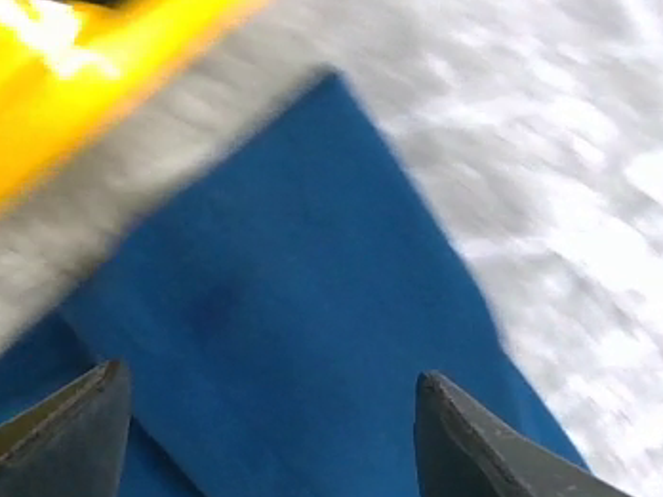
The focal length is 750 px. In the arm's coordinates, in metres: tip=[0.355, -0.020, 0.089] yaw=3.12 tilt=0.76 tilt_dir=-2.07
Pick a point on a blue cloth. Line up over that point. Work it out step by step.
Blue cloth: pixel (275, 311)
Where the gripper would land: (179, 306)
Offset right in the image ≈ 0.029 m
Offset up in the image ≈ -0.003 m
Image right, in the arm's axes = (cos(yaw), sin(yaw)) = (cos(3.12), sin(3.12)) = (-1.000, 0.022)
Image up, in the arm's axes = (-sin(yaw), cos(yaw)) = (-0.022, -1.000)
Move = offset right * image right + offset up * image up = 0.029 * (-1.000, 0.022) + (-0.003) * (-0.022, -1.000) = (-0.029, 0.004) m
New position = tip + move = (0.355, -0.020) + (-0.029, 0.004) = (0.326, -0.016) m
Distance to move = sqrt((-0.029)^2 + 0.004^2) = 0.029 m
Lined up already (within 0.02 m)? 0.029 >= 0.02, so no
